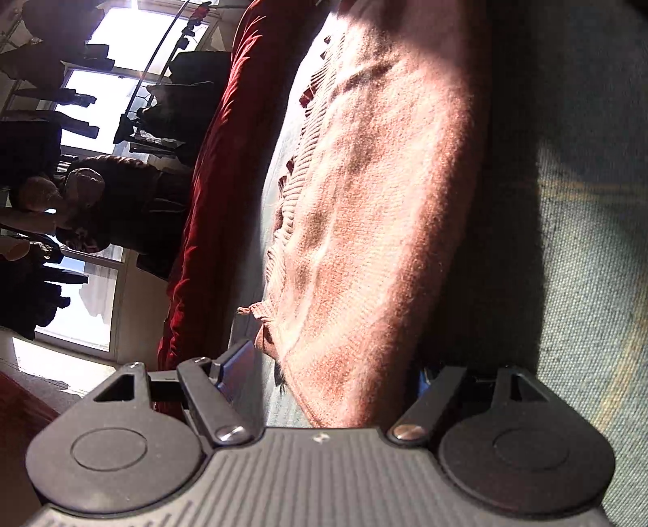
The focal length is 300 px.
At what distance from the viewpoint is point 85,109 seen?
4.984ft

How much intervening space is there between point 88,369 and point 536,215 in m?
2.60

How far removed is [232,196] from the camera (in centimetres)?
66.0

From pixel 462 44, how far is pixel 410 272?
0.13 meters

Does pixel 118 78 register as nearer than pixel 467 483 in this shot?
No

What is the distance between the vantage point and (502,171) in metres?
0.11

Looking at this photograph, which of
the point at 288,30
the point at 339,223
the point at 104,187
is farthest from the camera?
the point at 104,187

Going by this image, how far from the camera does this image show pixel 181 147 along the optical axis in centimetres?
156.9

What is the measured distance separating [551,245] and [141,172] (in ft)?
4.07

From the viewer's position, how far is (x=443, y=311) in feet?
0.42

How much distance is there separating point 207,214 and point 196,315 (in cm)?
24.4

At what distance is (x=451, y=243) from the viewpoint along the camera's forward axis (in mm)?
118

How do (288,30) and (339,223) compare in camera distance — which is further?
(288,30)

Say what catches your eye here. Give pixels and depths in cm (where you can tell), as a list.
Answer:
- pink knitted garment [376,211]: 16.9 cm
- grey-green bedcover [587,251]
- red duvet [218,170]: 65.1 cm

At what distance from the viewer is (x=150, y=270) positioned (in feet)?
5.22

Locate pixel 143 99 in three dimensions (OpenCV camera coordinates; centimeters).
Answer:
(-105.5, -104.0, 135.8)

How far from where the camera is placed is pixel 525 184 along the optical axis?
99 mm

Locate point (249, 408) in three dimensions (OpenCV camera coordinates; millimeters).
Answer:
(-99, 188, 384)
